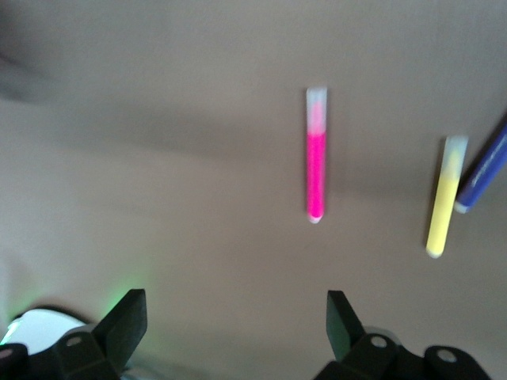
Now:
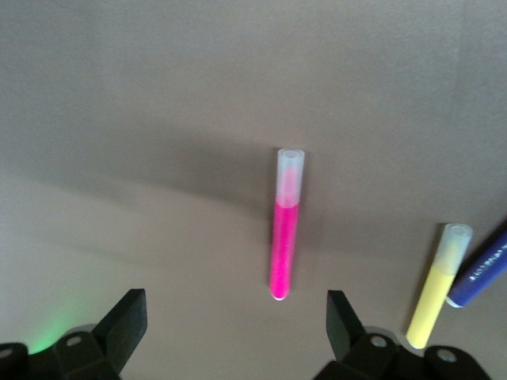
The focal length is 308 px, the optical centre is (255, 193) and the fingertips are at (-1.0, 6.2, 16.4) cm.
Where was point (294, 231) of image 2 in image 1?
[324, 157]
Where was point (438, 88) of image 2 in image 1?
[425, 22]
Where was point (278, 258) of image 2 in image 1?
[312, 182]
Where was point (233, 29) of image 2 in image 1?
out of view
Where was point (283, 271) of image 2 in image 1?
[317, 194]
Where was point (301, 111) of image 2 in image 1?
[322, 55]
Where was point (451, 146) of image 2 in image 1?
[442, 68]
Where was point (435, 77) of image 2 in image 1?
[422, 14]
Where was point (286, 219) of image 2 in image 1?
[316, 146]
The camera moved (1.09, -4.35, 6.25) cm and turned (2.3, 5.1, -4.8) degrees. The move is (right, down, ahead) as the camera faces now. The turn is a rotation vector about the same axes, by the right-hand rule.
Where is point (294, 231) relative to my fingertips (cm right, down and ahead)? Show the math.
Match in image 1: (324, 157)
Lens distortion: small
With the camera's turn undone = (324, 157) rotated by (-2.3, -5.1, 4.8) degrees = (298, 175)
Disparity in y = 175 − 231 = -56 px
Pixels from centre = 175 − 193 = -18 px
Depth = (focal length × move down − pixels from centre × move ahead) / disparity = (308 × (-4.35) − (-18) × 6.25) / (-56) = (-1339.8 − (-112.5)) / (-56) = -1227.3 / (-56) = 21.9 cm
Right of the camera = (x − centre x) × depth / focal length = (294 − 255) × 21.9 / 308 = 2.8 cm
Down from the camera = (y − centre y) × depth / focal length = (231 − 193) × 21.9 / 308 = 2.7 cm
Offset = (right, down, depth) − fingertips = (2.8, 2.7, 21.9) − (-1.0, 6.2, 16.4) = (3.8, -3.5, 5.5) cm
Between the fingers? no
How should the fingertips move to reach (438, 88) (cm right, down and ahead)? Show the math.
Match in image 1: (425, 22)
Lens distortion: small
With the camera's turn undone = (425, 22) rotated by (-2.3, -5.1, 4.8) degrees = (400, 58)
Disparity in x = 400 − 438 = -38 px
Pixels from centre = 400 − 255 = 145 px
Depth = (focal length × move right − pixels from centre × move ahead) / disparity = (308 × 1.09 − 145 × 6.25) / (-38) = (335.72 − 906.25) / (-38) = -570.53 / (-38) = 15.0 cm
Right of the camera = (x − centre x) × depth / focal length = (438 − 255) × 15.0 / 308 = 8.9 cm
Down from the camera = (y − centre y) × depth / focal length = (88 − 193) × 15.0 / 308 = -5.1 cm
Offset = (right, down, depth) − fingertips = (8.9, -5.1, 15.0) − (-1.0, 6.2, 16.4) = (9.9, -11.3, -1.4) cm
Between the fingers? no
